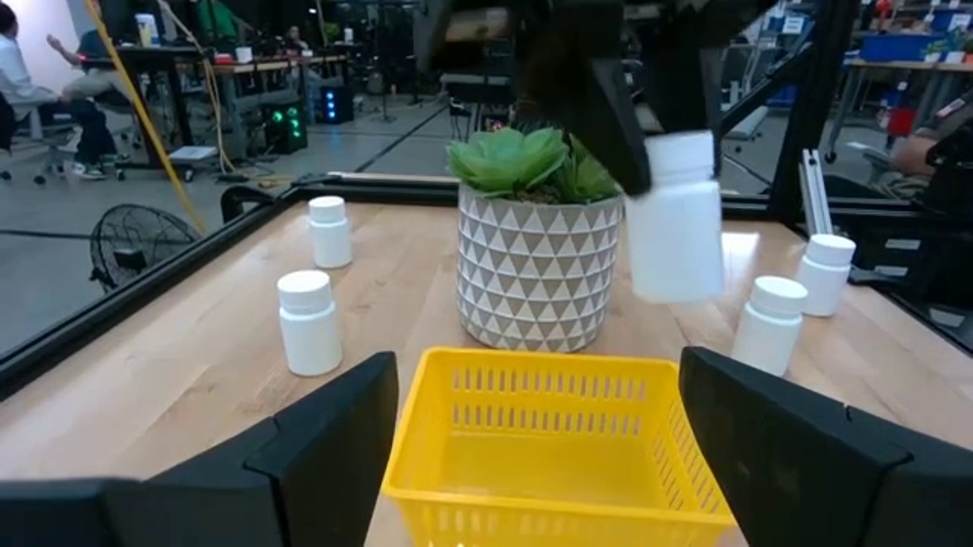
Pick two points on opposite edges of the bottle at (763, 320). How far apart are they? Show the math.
Physical size ≈ 4.1 cm
Opposite edges: (743, 314), (799, 333)
Apparent size = √((799 − 743)² + (333 − 314)²) = 59 px
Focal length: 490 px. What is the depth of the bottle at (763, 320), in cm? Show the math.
Depth = focal length × physical size ÷ apparent size = 490 × 4.1 ÷ 59 = 34.1 cm
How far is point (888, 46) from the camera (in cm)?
315.6
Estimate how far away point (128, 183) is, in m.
3.709
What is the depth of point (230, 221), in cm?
67.9
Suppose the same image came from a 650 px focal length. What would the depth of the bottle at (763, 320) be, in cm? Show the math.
Depth = focal length × physical size ÷ apparent size = 650 × 4.1 ÷ 59 = 45.2 cm
